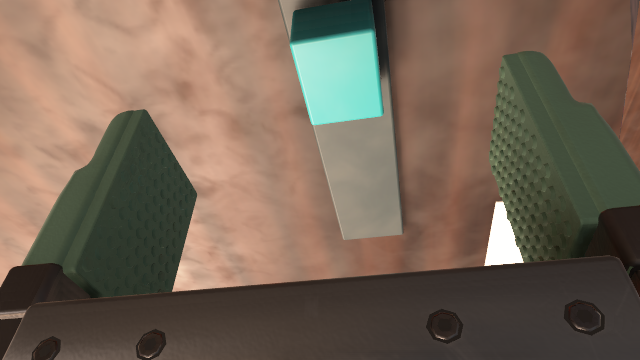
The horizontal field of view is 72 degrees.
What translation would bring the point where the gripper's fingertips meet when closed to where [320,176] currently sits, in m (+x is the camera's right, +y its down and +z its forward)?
(-0.001, 0.011, 0.187)

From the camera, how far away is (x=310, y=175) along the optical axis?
317 mm

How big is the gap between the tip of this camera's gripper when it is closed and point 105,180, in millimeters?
60

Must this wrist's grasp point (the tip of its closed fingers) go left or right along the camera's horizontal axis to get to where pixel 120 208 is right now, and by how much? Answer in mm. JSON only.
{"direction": "left", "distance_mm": 50}

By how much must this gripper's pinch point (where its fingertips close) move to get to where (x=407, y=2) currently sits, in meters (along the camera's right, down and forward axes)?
(0.041, -0.074, 0.088)

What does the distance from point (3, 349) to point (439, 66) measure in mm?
228

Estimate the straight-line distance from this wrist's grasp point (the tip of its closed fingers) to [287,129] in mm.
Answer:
156

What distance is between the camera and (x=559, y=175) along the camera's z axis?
0.271 feet

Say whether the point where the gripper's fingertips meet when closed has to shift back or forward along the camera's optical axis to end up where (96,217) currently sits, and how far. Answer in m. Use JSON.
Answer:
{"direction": "back", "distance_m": 0.032}

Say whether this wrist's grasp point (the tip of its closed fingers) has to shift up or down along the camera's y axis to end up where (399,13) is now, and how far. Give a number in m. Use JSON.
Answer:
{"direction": "up", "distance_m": 0.070}

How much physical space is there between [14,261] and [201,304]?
1.437ft

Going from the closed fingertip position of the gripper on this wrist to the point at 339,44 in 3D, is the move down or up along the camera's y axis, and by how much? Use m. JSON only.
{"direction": "up", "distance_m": 0.046}

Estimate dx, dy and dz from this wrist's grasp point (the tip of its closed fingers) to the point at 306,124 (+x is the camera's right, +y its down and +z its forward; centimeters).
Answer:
(-1.0, -2.2, 15.0)

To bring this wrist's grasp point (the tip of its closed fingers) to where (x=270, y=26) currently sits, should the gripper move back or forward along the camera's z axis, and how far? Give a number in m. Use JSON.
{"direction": "forward", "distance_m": 0.099}

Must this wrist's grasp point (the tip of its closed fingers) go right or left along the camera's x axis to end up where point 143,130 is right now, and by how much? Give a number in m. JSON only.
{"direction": "left", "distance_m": 0.049}

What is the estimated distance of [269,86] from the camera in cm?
25.8

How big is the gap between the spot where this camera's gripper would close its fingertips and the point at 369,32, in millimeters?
80

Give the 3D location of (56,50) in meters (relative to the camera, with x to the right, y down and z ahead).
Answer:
(-0.144, -0.071, 0.242)

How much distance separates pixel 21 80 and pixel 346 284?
270 mm

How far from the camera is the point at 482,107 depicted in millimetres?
268
